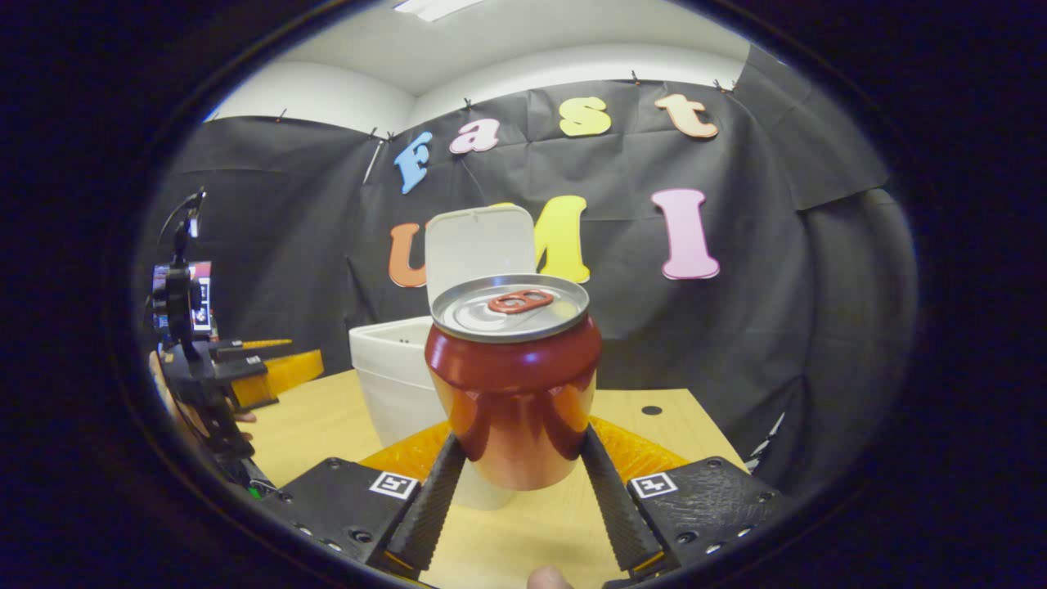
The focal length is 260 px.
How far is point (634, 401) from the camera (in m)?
0.605
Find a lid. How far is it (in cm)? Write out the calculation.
Pixel: (507, 307)
Edge pixels: (432, 314), (588, 302)
Apparent size = √((588 − 432)² + (314 − 302)²) = 156 px
Physical size ≈ 5.3 cm
Depth = focal length × physical size ÷ apparent size = 260 × 5.3 ÷ 156 = 8.8 cm
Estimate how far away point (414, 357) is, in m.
0.217
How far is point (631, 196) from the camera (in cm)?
65.7
